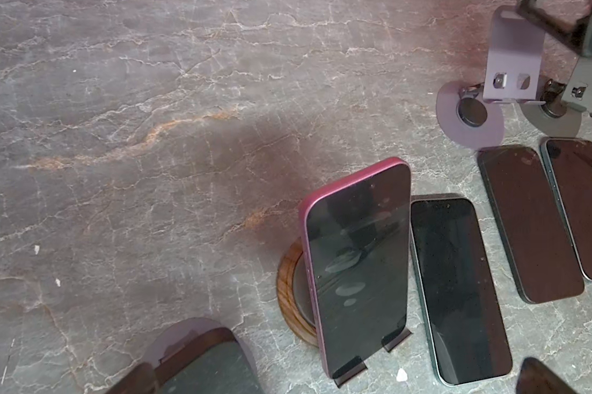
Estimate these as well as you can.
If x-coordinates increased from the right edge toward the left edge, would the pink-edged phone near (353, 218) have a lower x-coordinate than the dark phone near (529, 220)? no
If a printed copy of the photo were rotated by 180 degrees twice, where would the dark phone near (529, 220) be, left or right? right
